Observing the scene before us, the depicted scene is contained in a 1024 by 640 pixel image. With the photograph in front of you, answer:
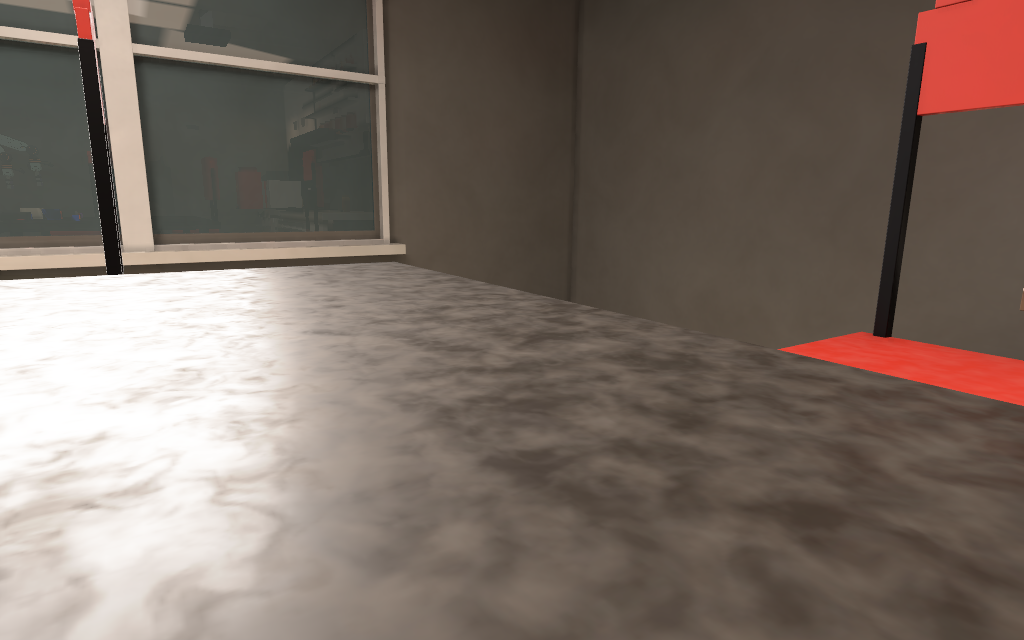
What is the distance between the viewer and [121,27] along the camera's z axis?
90.37 inches

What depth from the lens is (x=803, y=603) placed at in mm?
214

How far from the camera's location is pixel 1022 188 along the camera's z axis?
1.858 metres

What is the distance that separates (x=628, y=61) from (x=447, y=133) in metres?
1.076

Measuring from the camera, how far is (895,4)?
6.906 feet

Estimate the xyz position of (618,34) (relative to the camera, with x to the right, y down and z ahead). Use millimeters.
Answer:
(596, -1597, 3257)

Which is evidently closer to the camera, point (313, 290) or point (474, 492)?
point (474, 492)

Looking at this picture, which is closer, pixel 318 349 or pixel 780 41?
pixel 318 349

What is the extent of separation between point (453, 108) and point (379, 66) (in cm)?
46.0

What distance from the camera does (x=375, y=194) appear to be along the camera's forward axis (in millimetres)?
3018

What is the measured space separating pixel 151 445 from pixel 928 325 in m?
2.476

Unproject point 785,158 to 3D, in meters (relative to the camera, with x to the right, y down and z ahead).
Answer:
(1.179, -0.696, 2.511)

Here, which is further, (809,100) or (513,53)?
(513,53)

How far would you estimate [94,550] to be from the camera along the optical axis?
0.242m

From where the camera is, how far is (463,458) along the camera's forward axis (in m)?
0.332

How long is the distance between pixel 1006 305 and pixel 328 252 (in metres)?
2.696

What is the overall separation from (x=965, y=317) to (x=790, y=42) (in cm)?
129.5

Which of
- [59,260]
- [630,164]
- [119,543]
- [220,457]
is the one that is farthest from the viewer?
[630,164]

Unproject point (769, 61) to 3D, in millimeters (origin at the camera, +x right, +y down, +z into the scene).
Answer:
(1118, -1122, 2528)

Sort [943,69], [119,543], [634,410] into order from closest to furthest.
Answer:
[119,543] < [634,410] < [943,69]

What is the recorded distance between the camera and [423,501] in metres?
0.284

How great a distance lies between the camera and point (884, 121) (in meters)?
2.173

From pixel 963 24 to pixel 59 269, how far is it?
2.996m
